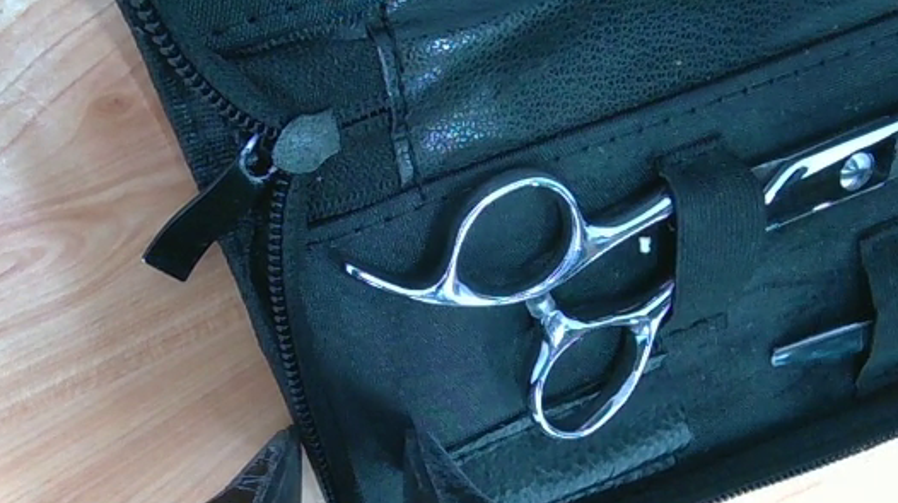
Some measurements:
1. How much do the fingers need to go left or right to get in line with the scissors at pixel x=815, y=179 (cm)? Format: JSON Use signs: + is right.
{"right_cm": 9.2}
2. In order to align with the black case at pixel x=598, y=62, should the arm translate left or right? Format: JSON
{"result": "right"}
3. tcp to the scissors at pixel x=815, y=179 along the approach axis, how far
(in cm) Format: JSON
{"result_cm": 3.8}
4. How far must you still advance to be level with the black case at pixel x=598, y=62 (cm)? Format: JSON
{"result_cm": 4.0}
